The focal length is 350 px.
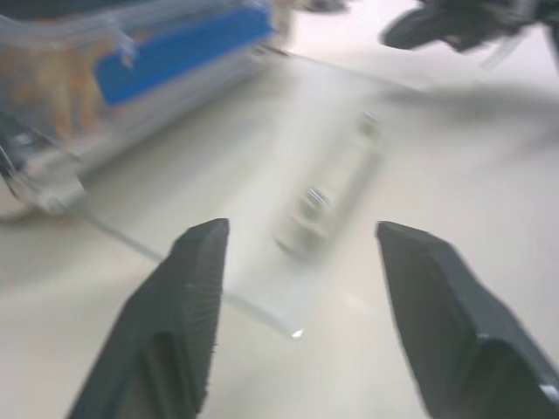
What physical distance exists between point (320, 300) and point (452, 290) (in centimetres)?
10.7

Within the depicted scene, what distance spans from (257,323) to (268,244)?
45mm

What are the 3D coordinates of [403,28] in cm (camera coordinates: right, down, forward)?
(10.8, -15.9, 29.6)

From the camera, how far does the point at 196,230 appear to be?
0.086 metres

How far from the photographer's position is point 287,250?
0.609 ft

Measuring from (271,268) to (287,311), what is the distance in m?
0.025

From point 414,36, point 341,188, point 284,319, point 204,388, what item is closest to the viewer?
point 204,388

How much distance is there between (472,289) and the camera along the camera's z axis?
6.5cm

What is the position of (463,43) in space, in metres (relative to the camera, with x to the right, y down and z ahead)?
(0.161, -0.147, 0.298)

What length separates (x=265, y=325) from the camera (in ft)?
0.512

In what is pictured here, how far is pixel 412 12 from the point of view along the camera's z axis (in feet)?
0.964

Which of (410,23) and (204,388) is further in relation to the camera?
(410,23)

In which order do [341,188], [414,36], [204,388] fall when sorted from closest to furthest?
[204,388], [341,188], [414,36]

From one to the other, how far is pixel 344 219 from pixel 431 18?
0.676 ft

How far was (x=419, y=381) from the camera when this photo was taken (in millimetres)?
75

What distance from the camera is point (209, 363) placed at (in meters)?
0.076

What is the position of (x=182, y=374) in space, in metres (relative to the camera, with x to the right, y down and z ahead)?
(-0.018, 0.031, 0.065)

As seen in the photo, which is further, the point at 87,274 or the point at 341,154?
the point at 341,154

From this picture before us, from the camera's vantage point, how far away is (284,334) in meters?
0.153

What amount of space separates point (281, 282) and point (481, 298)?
11.7 centimetres

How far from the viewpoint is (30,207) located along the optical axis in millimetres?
181
